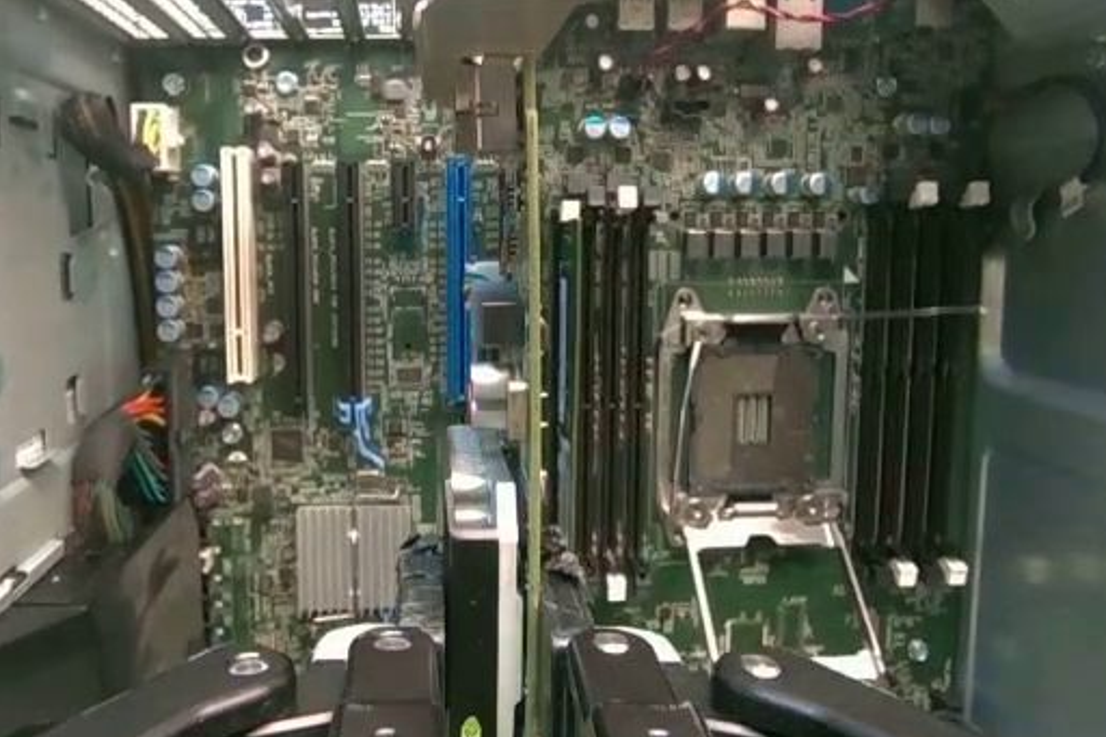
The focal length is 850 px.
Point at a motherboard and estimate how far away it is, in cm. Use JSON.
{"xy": [761, 219], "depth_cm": 32.8}
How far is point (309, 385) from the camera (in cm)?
32.6
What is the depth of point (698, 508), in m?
0.334
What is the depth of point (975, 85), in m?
0.326
